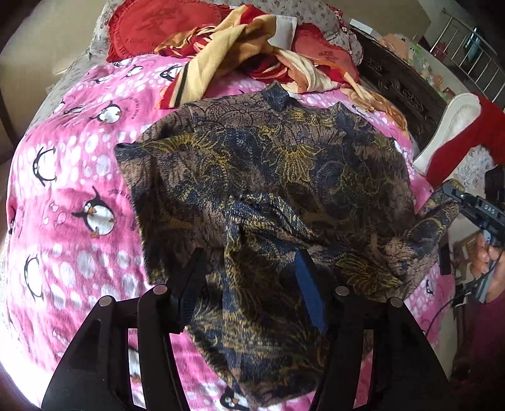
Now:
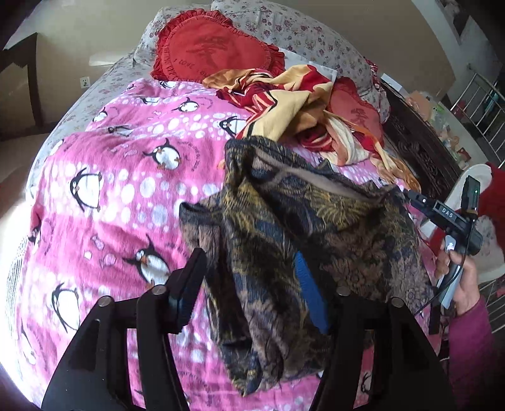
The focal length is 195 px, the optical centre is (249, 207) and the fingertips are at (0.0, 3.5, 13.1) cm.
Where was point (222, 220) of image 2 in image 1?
[154, 150]
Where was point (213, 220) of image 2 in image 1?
[144, 151]
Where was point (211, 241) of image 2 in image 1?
[142, 170]
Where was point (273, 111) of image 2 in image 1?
[206, 46]
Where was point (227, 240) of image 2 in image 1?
[160, 168]
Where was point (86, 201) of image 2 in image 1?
[45, 176]
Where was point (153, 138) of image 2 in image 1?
[100, 105]
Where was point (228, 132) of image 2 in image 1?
[168, 79]
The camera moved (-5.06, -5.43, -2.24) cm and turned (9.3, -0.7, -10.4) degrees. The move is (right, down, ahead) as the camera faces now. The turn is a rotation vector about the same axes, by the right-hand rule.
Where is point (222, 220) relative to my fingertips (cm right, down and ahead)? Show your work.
In image 1: (154, 150)
Lens distortion: too large to triangulate
Depth ≈ 18.9 cm
Right of the camera = (x − centre x) × depth / focal length = (222 − 249) × 18.9 / 195 = -2.6 cm
Down from the camera = (y − centre y) × depth / focal length = (220 − 207) × 18.9 / 195 = 1.3 cm
From the fingertips = (right, down, depth) − fingertips = (-2.6, 1.3, 18.9) − (0.0, 3.5, 13.1) = (-2.6, -2.2, 5.8) cm
If I closed now, would that point be between the fingertips? no
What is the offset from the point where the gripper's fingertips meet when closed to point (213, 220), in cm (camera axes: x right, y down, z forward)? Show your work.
In image 1: (144, 151)
Lens distortion: too large to triangulate
Depth ≈ 18.5 cm
Right of the camera = (x − centre x) × depth / focal length = (213 − 249) × 18.5 / 195 = -3.4 cm
Down from the camera = (y − centre y) × depth / focal length = (220 − 207) × 18.5 / 195 = 1.2 cm
From the fingertips = (right, down, depth) − fingertips = (-3.4, 1.2, 18.5) − (0.0, 3.5, 13.1) = (-3.4, -2.3, 5.4) cm
If I closed now, would that point be between the fingertips? no
